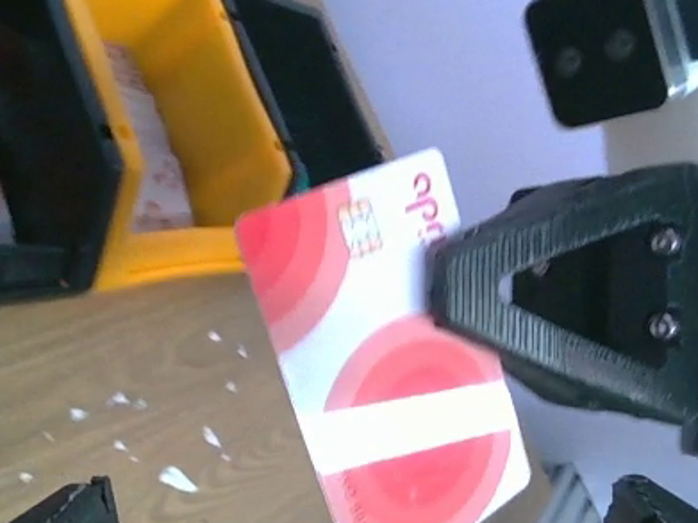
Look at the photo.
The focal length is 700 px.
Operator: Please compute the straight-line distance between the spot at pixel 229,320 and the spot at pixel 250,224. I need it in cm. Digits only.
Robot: 30.7
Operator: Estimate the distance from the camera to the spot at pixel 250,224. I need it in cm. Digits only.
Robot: 13.7
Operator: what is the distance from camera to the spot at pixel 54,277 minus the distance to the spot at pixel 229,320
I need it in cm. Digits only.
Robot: -12.8
